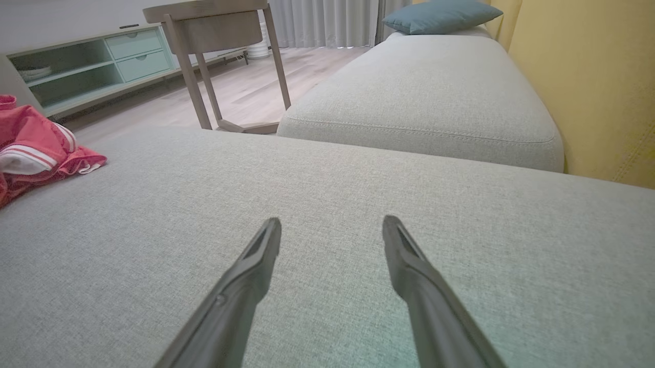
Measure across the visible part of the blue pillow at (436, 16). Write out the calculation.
Physical size ~ 59.7 cm
Endpoints: (384, 18), (498, 15)
Apparent size = sqrt((498 - 384)**2 + (18 - 15)**2) = 114 px
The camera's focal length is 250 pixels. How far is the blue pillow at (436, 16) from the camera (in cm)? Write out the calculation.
Distance from the camera = focal length * physical size / apparent size = 250 * 59.7 / 114 = 130.9 cm
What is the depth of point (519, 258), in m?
0.165
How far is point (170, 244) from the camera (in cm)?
20.2
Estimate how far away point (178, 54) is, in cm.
85.9
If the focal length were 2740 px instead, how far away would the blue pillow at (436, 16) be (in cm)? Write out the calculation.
Distance from the camera = focal length * physical size / apparent size = 2740 * 59.7 / 114 = 1434.9 cm
